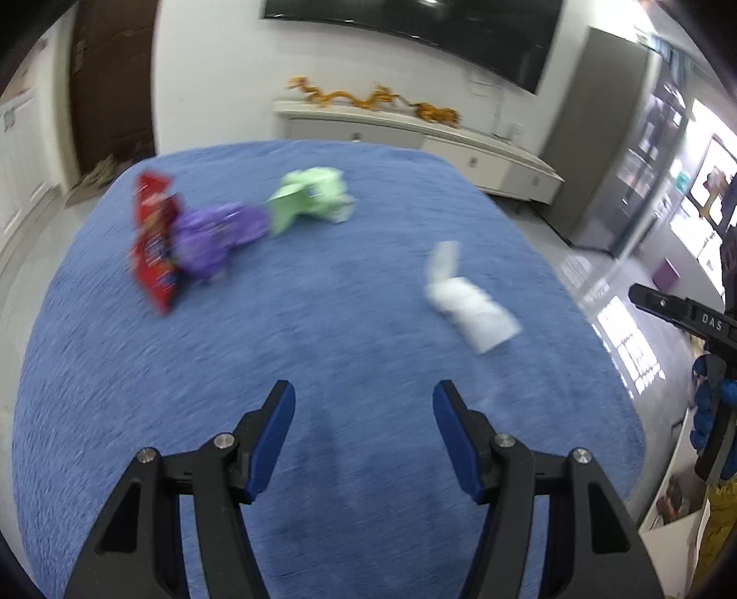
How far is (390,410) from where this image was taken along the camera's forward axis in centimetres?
16.5

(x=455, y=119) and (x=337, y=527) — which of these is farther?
(x=455, y=119)

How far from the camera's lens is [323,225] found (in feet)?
0.88

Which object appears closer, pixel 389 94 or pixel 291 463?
pixel 291 463

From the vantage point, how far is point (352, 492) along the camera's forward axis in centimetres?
12.9

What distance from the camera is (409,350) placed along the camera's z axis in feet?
0.64

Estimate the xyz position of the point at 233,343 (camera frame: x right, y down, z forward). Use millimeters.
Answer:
(-86, 21, 173)

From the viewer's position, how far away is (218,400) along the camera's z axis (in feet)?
0.48

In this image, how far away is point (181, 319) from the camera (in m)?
0.17

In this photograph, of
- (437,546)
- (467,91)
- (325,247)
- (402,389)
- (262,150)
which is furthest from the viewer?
(467,91)

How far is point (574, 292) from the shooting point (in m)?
1.21

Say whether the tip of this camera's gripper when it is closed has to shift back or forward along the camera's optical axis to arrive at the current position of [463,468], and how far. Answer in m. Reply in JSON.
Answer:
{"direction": "back", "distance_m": 0.056}

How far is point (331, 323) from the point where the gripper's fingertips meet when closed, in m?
0.08

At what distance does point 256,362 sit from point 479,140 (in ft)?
4.89

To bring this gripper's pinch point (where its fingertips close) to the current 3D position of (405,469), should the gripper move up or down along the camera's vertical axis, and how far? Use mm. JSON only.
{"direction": "down", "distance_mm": 56}

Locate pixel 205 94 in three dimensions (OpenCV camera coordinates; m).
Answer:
(-0.713, -0.972, 0.837)

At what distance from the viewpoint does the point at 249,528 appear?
0.10 meters

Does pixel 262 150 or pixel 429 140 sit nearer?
pixel 262 150

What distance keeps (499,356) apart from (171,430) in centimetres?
23.8

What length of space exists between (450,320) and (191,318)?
7.85 inches

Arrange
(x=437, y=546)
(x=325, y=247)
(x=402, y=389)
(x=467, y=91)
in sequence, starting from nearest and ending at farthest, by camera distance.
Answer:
(x=437, y=546), (x=402, y=389), (x=325, y=247), (x=467, y=91)

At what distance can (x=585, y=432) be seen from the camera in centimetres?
17.1

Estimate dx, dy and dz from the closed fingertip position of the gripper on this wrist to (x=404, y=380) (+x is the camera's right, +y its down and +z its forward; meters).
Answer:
(0.026, 0.011, 0.049)

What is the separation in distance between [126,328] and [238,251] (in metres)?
0.12

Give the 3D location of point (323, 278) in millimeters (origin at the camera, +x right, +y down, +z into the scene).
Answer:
(-33, -25, 223)

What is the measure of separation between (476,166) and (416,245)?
4.348 feet

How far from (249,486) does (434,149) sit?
1389mm
